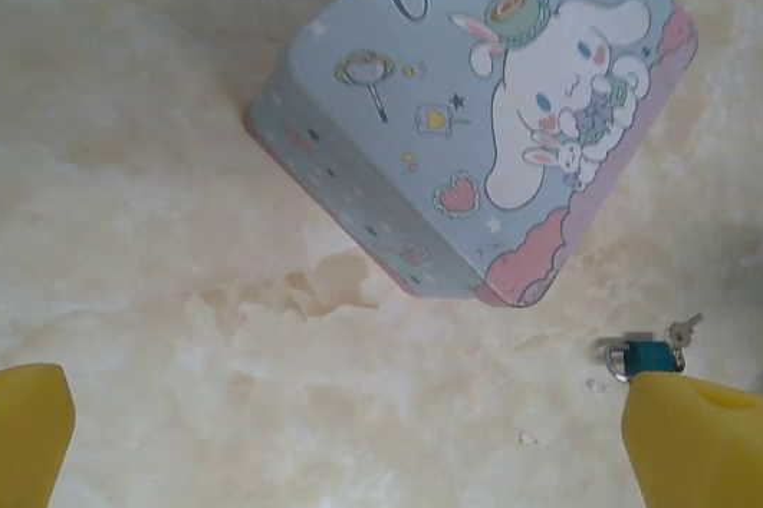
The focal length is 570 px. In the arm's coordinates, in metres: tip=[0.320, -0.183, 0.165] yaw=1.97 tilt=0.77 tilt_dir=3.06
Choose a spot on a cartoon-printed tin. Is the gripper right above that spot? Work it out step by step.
Cartoon-printed tin: at (463, 108)
Where the gripper would land: (195, 344)
Offset right in the picture ≈ 0.076 m
Offset up in the picture ≈ 0.086 m
Picture right, in the arm's axes = (cos(yaw), sin(yaw)) = (cos(1.97), sin(1.97)) = (-0.389, 0.921)
Picture up, in the arm's axes = (-sin(yaw), cos(yaw)) = (-0.921, -0.389)
Move = offset right × picture right + offset up × picture up = 0.076 × (-0.389, 0.921) + 0.086 × (-0.921, -0.389) = (-0.109, 0.037) m
New position = tip + move = (0.320, -0.183) + (-0.109, 0.037) = (0.211, -0.146) m
Length of the move = √((-0.109)² + 0.037²) = 0.115 m
Lined up (within 0.02 m)? 0.115 ≥ 0.02, so no
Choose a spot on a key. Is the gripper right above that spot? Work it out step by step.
Key: at (680, 330)
Where the gripper would land: (195, 344)
Offset right in the picture ≈ 0.278 m
Offset up in the picture ≈ 0.003 m
Picture right, in the arm's axes = (cos(yaw), sin(yaw)) = (cos(1.97), sin(1.97)) = (-0.389, 0.921)
Picture up, in the arm's axes = (-sin(yaw), cos(yaw)) = (-0.921, -0.389)
Move = offset right × picture right + offset up × picture up = 0.278 × (-0.389, 0.921) + 0.003 × (-0.921, -0.389) = (-0.111, 0.255) m
New position = tip + move = (0.320, -0.183) + (-0.111, 0.255) = (0.209, 0.072) m
Length of the move = √((-0.111)² + 0.255²) = 0.278 m
Lined up (within 0.02 m)? 0.278 ≥ 0.02, so no
